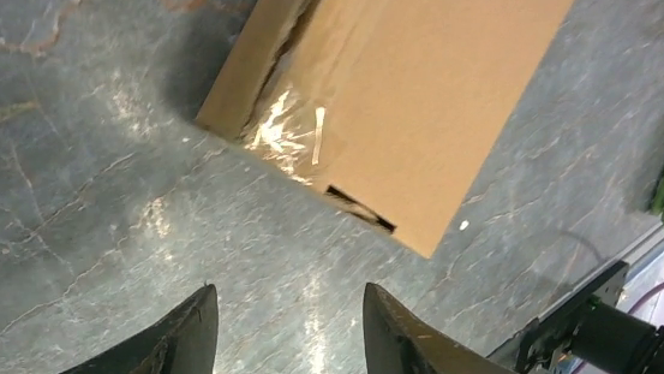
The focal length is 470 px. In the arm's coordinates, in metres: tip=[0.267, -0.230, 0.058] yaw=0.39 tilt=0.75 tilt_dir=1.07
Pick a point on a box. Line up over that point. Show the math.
Box: at (377, 71)
Where the gripper would land: (211, 240)
Gap right in the image ≈ 0.050 m
Gap up in the image ≈ 0.064 m
Image right, in the arm's axes = (cos(yaw), sin(yaw)) = (cos(0.39), sin(0.39)) = (0.925, 0.380)
Image up, in the arm's axes = (-sin(yaw), cos(yaw)) = (-0.380, 0.925)
Move = gap right × image right + gap up × image up = 0.050 × (0.925, 0.380) + 0.064 × (-0.380, 0.925) = (0.022, 0.078) m
Target = tip + move = (0.267, -0.230) + (0.022, 0.078) = (0.289, -0.152) m
Distance to move = √(0.022² + 0.078²) = 0.081 m
Lined up already (within 0.02 m)? 0.081 ≥ 0.02, so no
